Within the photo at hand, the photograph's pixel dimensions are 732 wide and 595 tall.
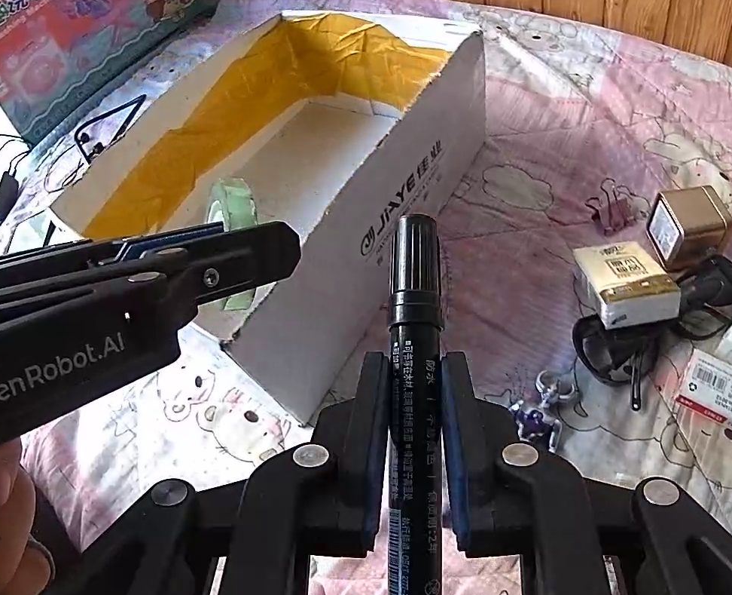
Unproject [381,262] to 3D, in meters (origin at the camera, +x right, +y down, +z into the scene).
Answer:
(0.010, -0.023, 0.298)

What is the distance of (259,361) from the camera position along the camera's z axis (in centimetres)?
21.9

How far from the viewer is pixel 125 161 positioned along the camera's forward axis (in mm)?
335

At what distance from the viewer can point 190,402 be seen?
1.041 feet

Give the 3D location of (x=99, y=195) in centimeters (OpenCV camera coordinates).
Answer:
(-21.8, -7.5, 32.5)

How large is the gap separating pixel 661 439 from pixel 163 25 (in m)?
1.000

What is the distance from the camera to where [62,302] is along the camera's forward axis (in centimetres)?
7.4

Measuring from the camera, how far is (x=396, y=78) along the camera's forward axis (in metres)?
0.402

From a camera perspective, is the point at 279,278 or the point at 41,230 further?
the point at 41,230

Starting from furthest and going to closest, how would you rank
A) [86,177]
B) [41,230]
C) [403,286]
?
[41,230] > [86,177] > [403,286]

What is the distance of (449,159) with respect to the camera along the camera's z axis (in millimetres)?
335

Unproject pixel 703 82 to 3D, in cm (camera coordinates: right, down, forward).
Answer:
(40.2, -24.9, 40.2)

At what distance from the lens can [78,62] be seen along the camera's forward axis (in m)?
0.646

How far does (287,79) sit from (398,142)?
26.6cm

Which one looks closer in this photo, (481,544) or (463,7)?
(481,544)

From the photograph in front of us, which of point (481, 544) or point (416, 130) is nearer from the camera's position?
point (481, 544)

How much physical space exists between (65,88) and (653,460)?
0.959 meters

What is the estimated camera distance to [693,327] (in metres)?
0.264

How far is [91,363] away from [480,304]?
273 mm

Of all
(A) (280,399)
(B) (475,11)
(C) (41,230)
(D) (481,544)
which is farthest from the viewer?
(B) (475,11)

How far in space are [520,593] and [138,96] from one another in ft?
2.493

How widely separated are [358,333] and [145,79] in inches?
24.30

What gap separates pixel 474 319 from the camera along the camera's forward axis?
310 millimetres
